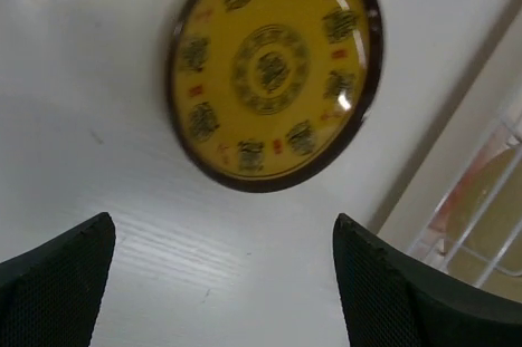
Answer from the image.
Q1. Relative to the photo, should the yellow plate at pixel (274, 67) be pushed down or up so it arrives at the dish rack at pixel (495, 209)?
A1. Down

Q2. Moving the dish rack at pixel (495, 209) toward the yellow plate at pixel (274, 67): is that a move to the left or to the right in this view?
A2. Left

Q3. Looking at this image, if the gripper moves 20 centimeters forward, will the fingertips travel beyond the yellow plate at pixel (274, 67)?
A3. Yep

